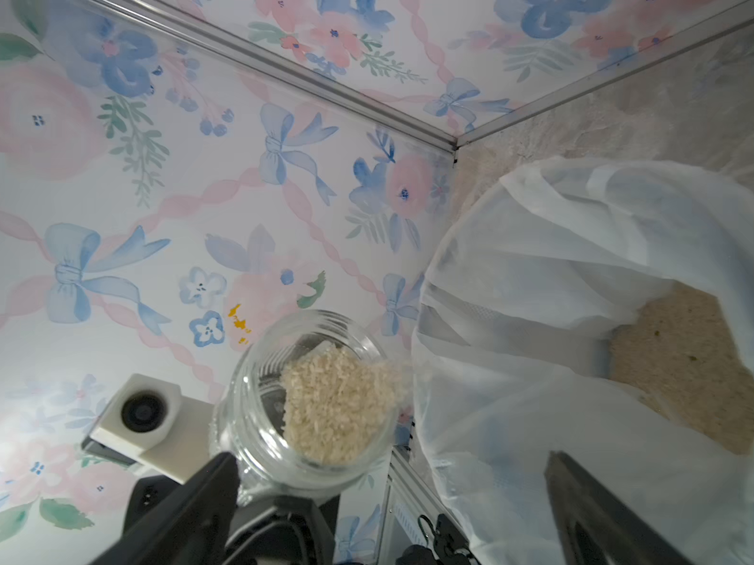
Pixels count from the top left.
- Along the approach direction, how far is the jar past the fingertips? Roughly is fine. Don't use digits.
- three inches
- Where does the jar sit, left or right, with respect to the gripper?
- left
